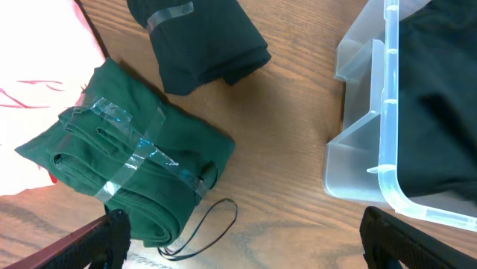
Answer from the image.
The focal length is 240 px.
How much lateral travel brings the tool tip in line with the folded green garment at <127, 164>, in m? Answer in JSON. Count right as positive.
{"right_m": -0.107}
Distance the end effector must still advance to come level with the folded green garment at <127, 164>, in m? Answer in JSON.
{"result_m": 0.123}
